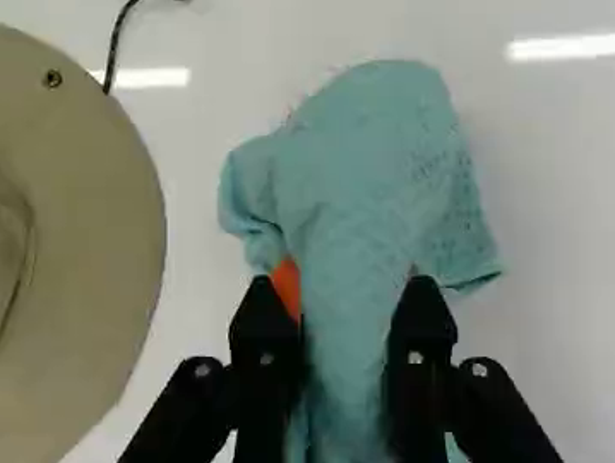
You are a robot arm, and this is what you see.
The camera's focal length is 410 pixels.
- depth of the surface at x=12, y=395: 10.5 in.
- closer to camera (the green towel seen at x=365, y=170 vs the hat seen at x=31, y=230): The green towel.
- measured distance the surface at x=12, y=395 to the green towel seen at x=365, y=170: 10.5 in.
- camera range gap the surface at x=57, y=220 over the surface at x=537, y=240: 1.6 in.
- the surface at x=158, y=174 distance from lens: 11.0 in.
